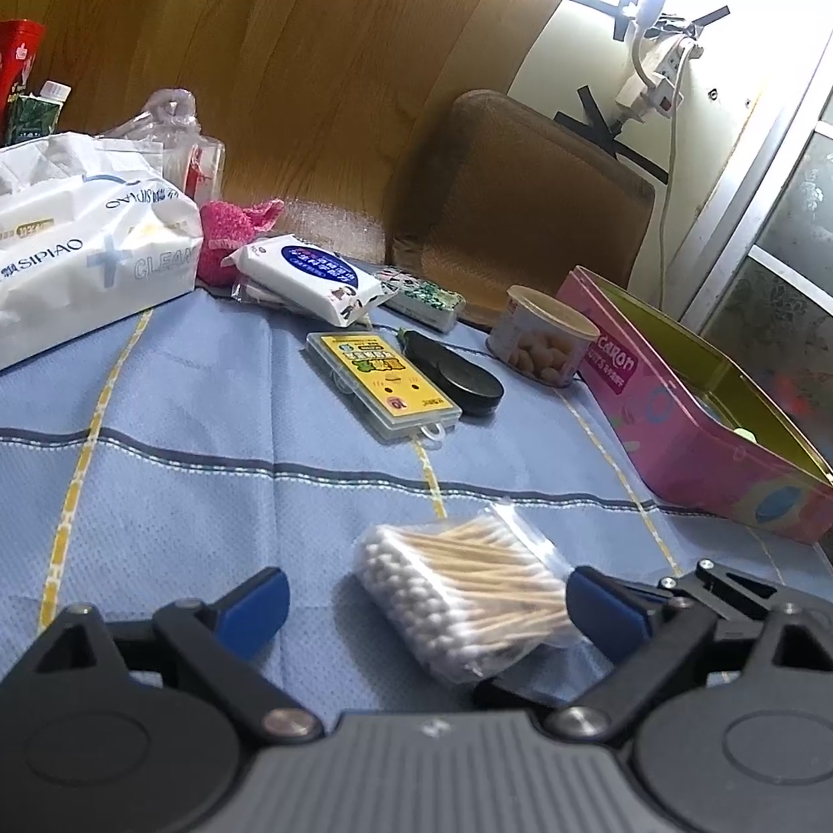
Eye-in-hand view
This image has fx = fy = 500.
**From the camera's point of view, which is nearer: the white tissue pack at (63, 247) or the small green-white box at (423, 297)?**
white tissue pack

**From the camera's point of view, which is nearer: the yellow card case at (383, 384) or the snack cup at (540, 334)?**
yellow card case

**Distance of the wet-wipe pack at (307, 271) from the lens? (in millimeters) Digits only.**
318

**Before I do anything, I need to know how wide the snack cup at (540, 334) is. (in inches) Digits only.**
3.1

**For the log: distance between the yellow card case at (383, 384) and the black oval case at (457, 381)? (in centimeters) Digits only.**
5.3

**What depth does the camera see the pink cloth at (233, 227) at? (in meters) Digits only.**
0.297

